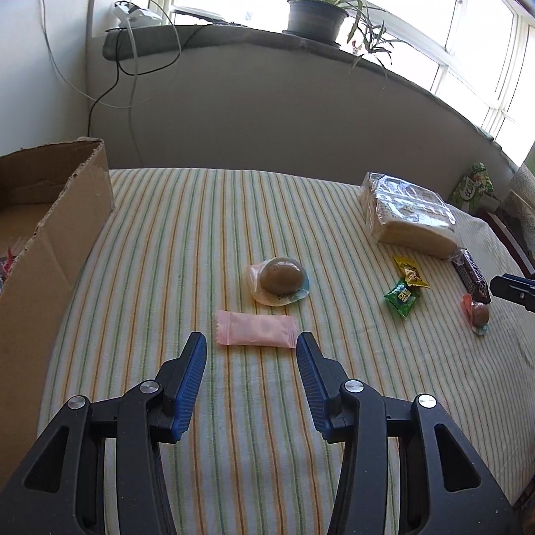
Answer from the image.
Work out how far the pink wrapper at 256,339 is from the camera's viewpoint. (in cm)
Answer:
around 14.0 cm
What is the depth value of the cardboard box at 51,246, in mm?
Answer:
around 103 mm
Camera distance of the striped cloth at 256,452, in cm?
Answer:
around 10.1 cm
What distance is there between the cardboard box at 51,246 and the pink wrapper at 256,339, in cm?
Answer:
around 12.6 cm
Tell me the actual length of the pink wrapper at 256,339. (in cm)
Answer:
around 4.9 cm
